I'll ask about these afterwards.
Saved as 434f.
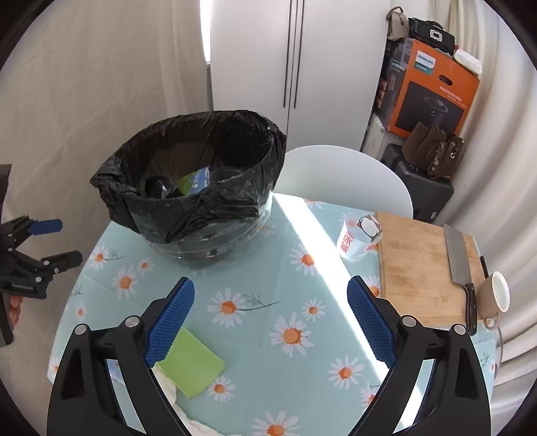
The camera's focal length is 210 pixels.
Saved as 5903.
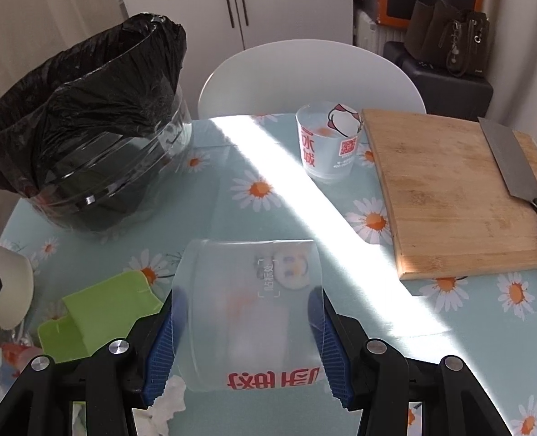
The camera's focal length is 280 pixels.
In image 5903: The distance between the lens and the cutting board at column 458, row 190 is 11 inches.
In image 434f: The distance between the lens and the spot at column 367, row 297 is 3 inches.
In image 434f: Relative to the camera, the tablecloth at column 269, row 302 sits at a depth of 12 inches.
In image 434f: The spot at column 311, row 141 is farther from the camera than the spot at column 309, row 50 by 18 inches.
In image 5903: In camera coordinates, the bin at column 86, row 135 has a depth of 7 inches.
